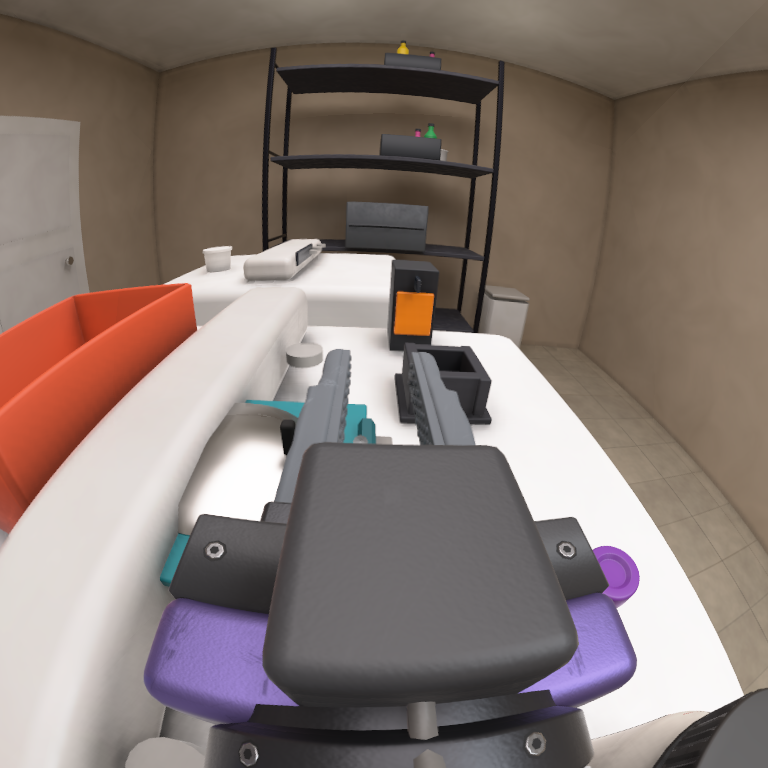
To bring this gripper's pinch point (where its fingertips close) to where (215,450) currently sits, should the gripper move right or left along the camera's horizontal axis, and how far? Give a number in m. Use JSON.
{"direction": "left", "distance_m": 0.097}

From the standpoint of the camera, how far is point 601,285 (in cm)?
274.2

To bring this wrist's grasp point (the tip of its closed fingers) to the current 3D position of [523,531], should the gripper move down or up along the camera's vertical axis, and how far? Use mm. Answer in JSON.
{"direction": "down", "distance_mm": 26}

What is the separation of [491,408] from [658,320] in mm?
2623

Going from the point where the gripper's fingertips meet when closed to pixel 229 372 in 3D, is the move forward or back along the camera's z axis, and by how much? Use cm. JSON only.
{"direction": "forward", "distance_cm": 7.9}

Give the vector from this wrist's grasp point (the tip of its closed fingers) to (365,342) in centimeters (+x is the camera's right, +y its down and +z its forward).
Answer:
(-2.6, -5.4, 34.9)

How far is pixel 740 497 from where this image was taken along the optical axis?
116.2 centimetres

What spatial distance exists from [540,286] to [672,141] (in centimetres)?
184.0

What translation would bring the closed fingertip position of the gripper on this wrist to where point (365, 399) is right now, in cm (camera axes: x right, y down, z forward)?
(-1.8, 2.6, 20.6)

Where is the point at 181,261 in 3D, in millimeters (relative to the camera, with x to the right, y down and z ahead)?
(-1863, -1127, 2654)

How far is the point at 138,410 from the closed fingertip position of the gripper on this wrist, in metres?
0.167

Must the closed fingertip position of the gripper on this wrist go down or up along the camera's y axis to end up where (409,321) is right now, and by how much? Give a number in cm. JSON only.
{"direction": "up", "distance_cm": 7.7}

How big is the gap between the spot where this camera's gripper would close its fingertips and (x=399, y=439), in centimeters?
16.0

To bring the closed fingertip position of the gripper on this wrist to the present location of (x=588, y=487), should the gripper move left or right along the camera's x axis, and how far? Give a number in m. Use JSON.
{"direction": "right", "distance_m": 0.184}

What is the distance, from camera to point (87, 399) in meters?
0.188

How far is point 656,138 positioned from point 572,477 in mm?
3153

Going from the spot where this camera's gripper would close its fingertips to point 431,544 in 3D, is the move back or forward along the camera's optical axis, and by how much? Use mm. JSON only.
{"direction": "back", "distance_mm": 133}

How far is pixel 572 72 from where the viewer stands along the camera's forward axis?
1.719 m

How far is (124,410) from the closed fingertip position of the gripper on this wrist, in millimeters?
179

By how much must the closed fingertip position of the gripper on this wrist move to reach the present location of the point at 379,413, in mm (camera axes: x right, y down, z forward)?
(-3, 39, 183)
